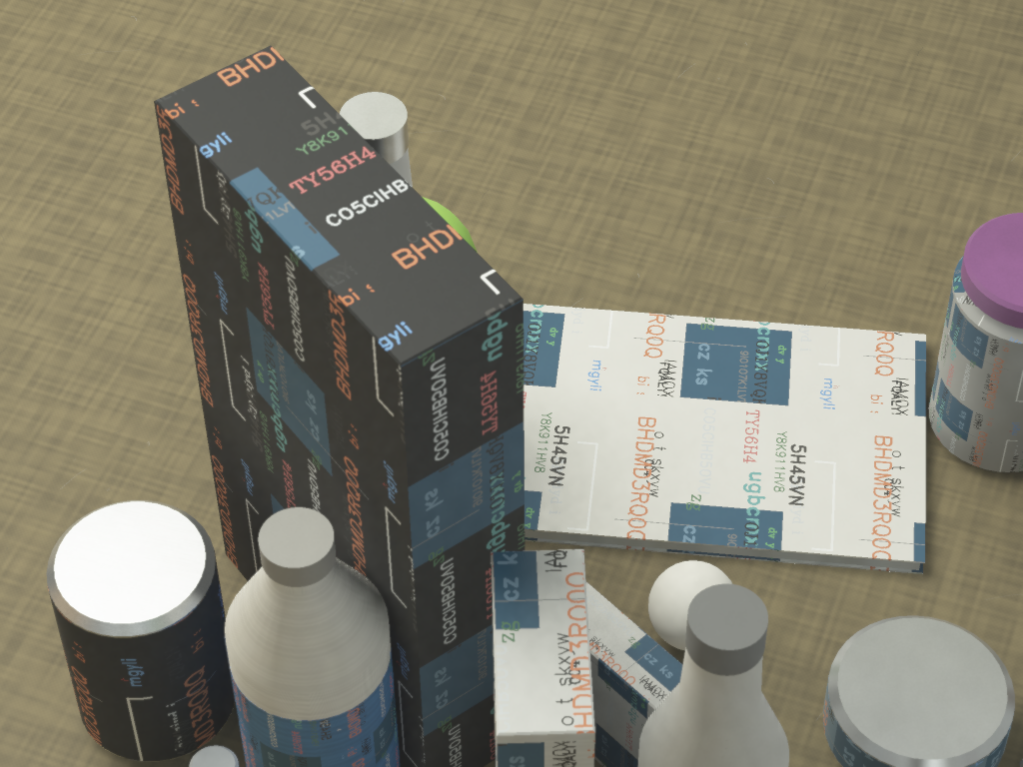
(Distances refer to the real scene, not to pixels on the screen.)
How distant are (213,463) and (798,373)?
31.6cm

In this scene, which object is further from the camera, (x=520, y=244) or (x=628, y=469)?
(x=520, y=244)

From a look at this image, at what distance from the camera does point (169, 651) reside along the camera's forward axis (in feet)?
3.585

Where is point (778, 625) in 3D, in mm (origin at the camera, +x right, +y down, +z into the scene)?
(129, 117, 1205)

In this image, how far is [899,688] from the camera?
114.0 centimetres

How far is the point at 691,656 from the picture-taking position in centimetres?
93.5

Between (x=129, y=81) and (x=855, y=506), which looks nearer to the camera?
(x=855, y=506)

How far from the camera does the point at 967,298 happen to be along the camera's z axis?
1.198 metres

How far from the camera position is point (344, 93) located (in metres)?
1.449

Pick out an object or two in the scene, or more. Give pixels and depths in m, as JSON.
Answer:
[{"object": "can", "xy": [143, 629], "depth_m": 1.076}]

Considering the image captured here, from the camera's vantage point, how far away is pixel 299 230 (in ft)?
3.127

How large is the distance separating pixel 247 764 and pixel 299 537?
154 mm

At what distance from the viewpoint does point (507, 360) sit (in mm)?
950

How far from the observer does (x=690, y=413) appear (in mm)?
1278

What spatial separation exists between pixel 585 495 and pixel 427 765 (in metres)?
0.186

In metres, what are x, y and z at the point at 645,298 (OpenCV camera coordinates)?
(0.072, -0.046, 1.344)

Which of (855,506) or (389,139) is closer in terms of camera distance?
(389,139)

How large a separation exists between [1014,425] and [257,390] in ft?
1.285
